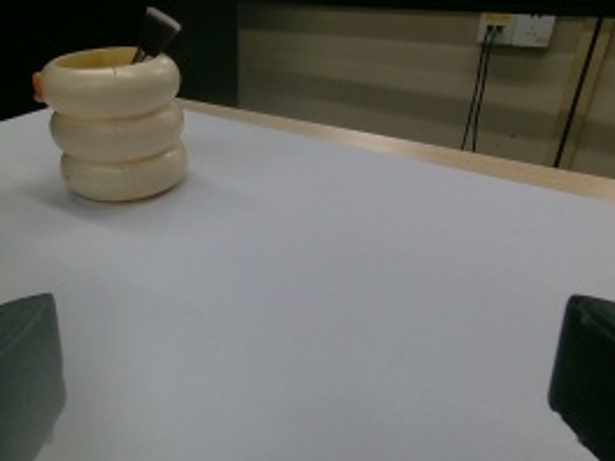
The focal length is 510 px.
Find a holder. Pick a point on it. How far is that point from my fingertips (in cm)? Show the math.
Where the fingertips would meet: pixel (299, 307), depth ≈ 11.2 cm
Holder: pixel (117, 124), depth ≈ 35.7 cm
Ahead = object depth - fingertip depth = 35.7 - 11.2 = 24.5 cm
Right of the fingertips ≈ -10.9 cm
Down from the fingertips ≈ -11.5 cm
Total distance = √(ahead² + right² + down²) = √(24.5² + (-10.9)² + (-11.5)²) = 29.2 cm
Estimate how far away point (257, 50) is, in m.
1.647
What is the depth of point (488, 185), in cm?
39.8
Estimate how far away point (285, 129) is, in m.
0.590
